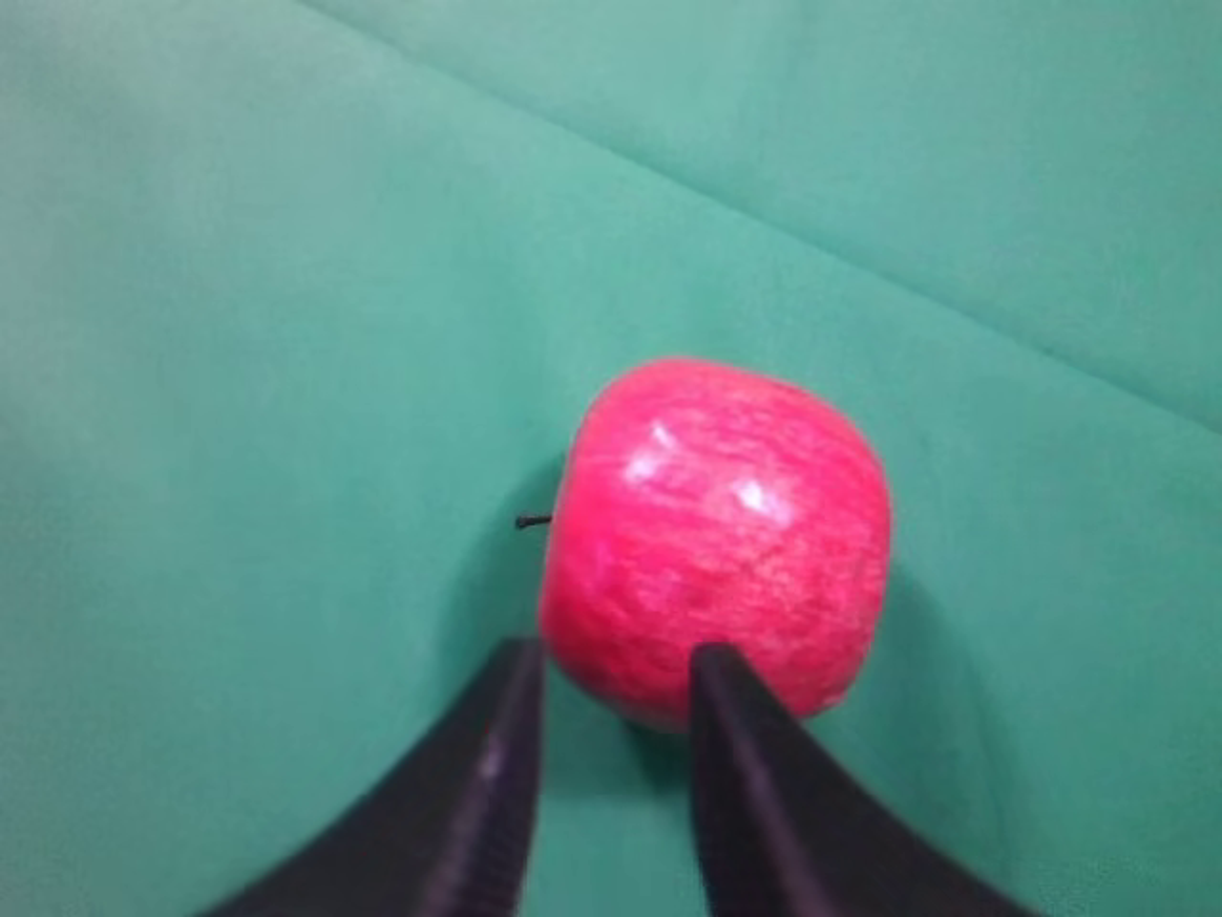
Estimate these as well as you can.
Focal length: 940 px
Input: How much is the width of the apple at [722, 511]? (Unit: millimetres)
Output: 65 millimetres
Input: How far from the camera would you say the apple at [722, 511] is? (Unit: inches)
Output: 6.7 inches
